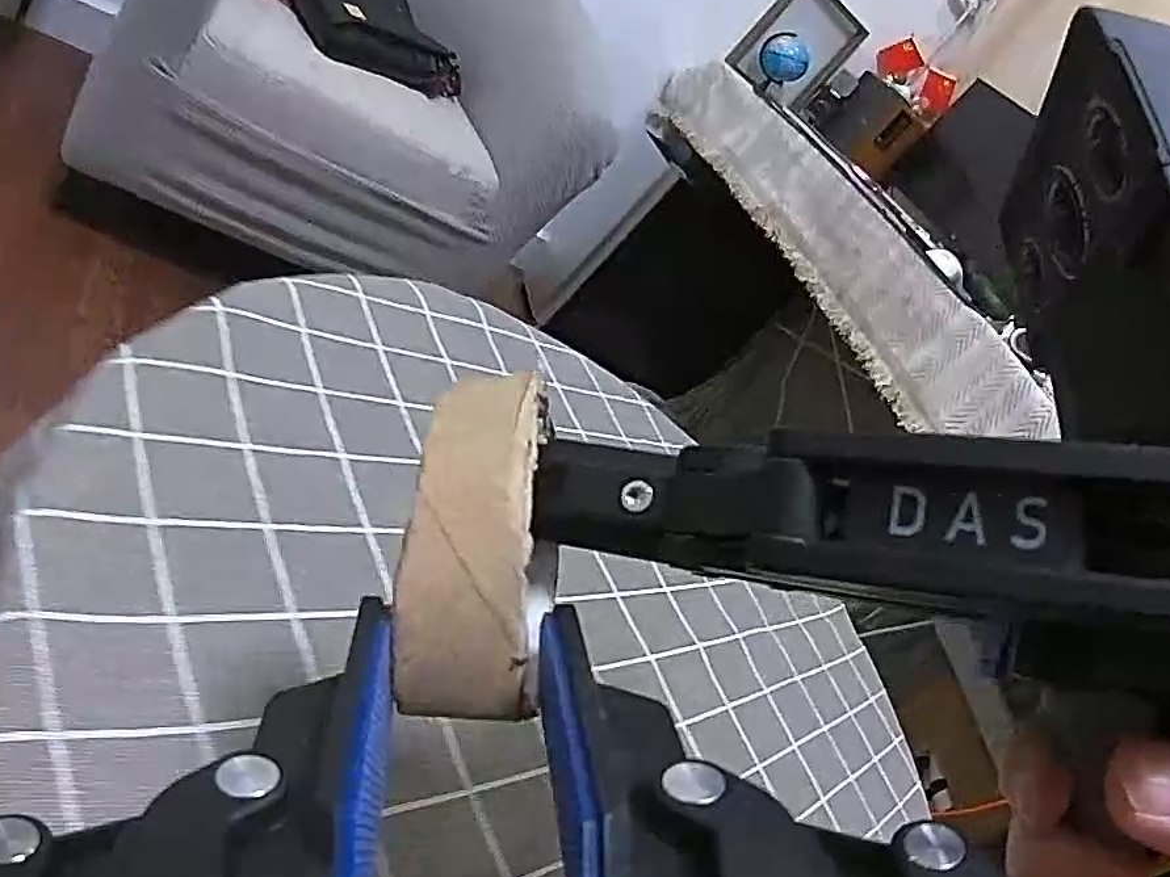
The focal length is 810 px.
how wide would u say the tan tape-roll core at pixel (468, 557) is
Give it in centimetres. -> 1.8
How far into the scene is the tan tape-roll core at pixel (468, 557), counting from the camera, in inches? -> 4.3
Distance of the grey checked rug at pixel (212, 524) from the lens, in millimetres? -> 239
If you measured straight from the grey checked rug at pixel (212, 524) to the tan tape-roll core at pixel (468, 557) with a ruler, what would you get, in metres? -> 0.151
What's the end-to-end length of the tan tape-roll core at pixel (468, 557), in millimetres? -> 55
